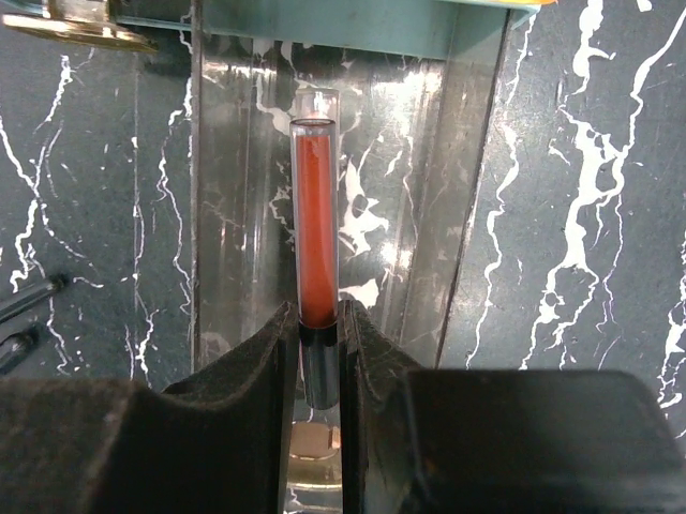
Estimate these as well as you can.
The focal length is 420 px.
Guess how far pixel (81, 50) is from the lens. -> 16.3 cm
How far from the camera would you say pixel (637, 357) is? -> 20.3 cm
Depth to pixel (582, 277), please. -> 19.1 cm
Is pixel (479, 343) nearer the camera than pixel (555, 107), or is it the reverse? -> pixel (555, 107)
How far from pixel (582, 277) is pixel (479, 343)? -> 5.5 cm
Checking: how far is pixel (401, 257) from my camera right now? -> 18.8 cm
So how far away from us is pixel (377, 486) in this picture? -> 5.5 cm
